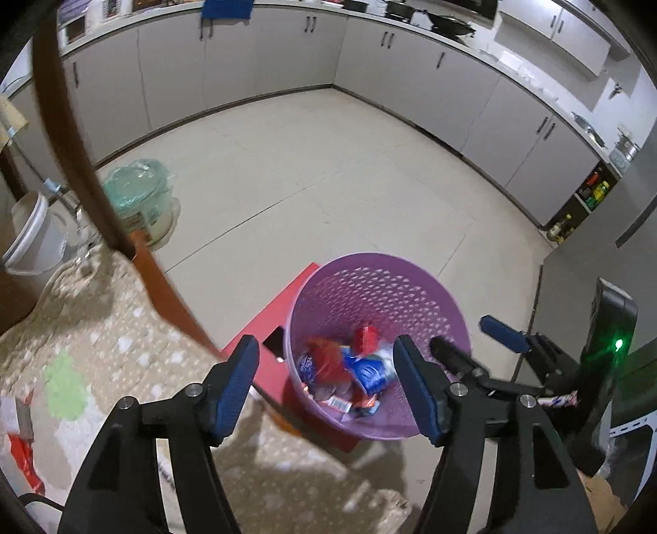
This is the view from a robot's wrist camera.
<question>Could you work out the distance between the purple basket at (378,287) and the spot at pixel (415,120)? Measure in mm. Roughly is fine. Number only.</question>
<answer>1723</answer>
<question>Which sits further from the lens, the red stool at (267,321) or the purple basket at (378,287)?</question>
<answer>red stool</answer>
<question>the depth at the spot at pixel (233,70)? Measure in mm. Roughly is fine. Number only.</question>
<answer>1085</answer>
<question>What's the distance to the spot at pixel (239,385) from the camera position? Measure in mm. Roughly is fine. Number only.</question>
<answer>87</answer>
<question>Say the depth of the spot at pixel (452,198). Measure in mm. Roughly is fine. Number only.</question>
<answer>1168</answer>
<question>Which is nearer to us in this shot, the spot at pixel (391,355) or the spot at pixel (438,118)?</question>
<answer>spot at pixel (391,355)</answer>
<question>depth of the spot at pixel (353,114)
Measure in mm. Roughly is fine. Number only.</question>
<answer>1507</answer>
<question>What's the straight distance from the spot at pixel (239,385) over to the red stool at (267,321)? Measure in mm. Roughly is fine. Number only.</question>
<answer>414</answer>
